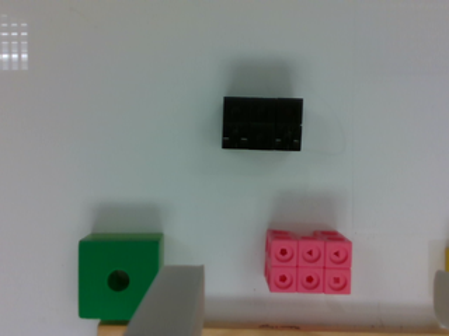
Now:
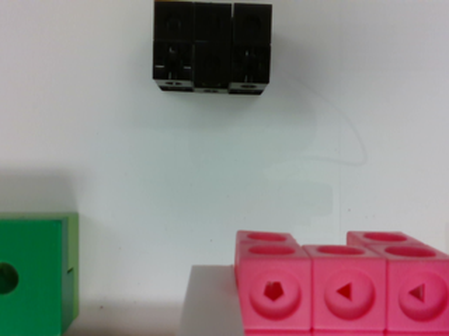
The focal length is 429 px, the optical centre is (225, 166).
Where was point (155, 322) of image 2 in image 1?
[216, 311]
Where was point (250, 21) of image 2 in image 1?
[288, 110]
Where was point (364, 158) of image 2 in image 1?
[367, 197]
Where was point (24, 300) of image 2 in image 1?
[133, 294]
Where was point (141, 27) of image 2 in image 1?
[208, 104]
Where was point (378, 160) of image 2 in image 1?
[377, 198]
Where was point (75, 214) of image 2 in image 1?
[161, 235]
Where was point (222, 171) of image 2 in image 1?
[264, 205]
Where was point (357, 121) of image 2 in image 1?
[362, 170]
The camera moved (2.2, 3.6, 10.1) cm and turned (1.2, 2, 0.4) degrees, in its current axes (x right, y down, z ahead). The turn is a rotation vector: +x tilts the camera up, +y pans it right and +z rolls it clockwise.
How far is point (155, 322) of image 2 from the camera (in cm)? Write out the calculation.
Match in image 1: (216, 311)
Lens distortion: small
With the camera's turn undone = (216, 311) rotated by (-1.2, -2, -0.4) degrees = (202, 321)
Shift in x = 202 - 155 = 47 px
Pixels from centre = 202 - 225 = -23 px
Depth = (focal length * move right - pixels from centre * move ahead) / shift = (429 * 2.2 - (-23) * 10.1) / 47 = (943.8 - (-232.3)) / 47 = 1176.1 / 47 = 25.0 cm
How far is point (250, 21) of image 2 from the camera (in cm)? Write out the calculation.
Match in image 1: (288, 110)
Lens distortion: small
With the camera's turn undone = (288, 110) rotated by (-1.2, -2, -0.4) degrees = (272, 119)
Shift in y = 119 - 21 = 98 px
Pixels from centre = 119 - 166 = -47 px
Depth = (focal length * move down - pixels from centre * move ahead) / shift = (429 * 3.6 - (-47) * 10.1) / 98 = (1544.4 - (-474.7)) / 98 = 2019.1 / 98 = 20.6 cm
